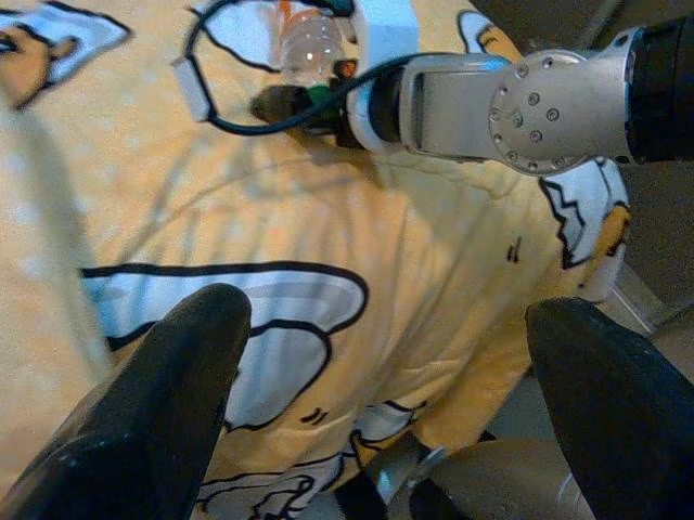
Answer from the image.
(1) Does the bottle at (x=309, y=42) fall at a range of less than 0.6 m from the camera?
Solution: Yes.
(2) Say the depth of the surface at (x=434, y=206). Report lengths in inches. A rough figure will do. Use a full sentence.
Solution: The range from the camera to the surface at (x=434, y=206) is 12 in.
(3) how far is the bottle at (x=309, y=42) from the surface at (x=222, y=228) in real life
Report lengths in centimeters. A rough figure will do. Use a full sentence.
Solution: A straight line from the surface at (x=222, y=228) to the bottle at (x=309, y=42) would be 16 cm long.
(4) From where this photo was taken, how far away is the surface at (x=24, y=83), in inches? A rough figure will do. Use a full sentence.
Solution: Looking through the camera, the surface at (x=24, y=83) is about 10 in away.
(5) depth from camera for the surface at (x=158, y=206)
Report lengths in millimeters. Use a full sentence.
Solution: From the lens, the surface at (x=158, y=206) is about 240 mm away.
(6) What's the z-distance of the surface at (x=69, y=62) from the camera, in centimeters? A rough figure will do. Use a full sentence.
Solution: The distance from the camera to the surface at (x=69, y=62) is 26 cm.
